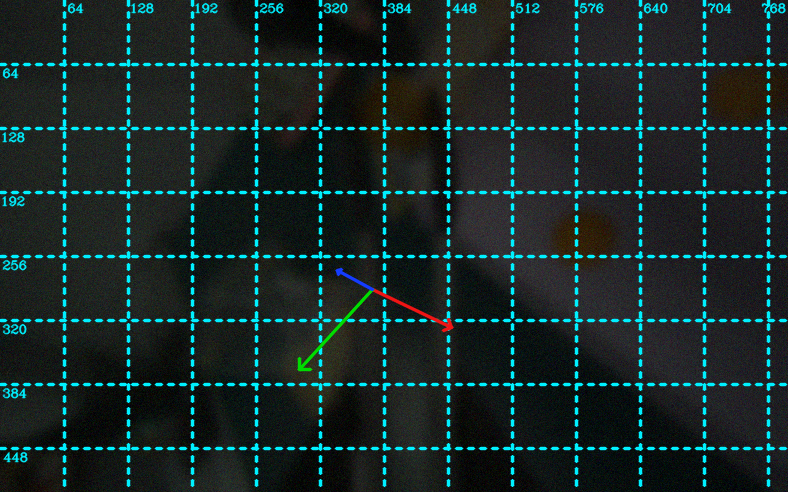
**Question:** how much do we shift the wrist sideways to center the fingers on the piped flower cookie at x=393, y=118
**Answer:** left 0.6 cm

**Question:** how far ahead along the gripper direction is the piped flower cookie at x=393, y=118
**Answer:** 6.6 cm

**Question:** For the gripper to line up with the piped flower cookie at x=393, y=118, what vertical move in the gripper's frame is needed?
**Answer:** up 7.8 cm

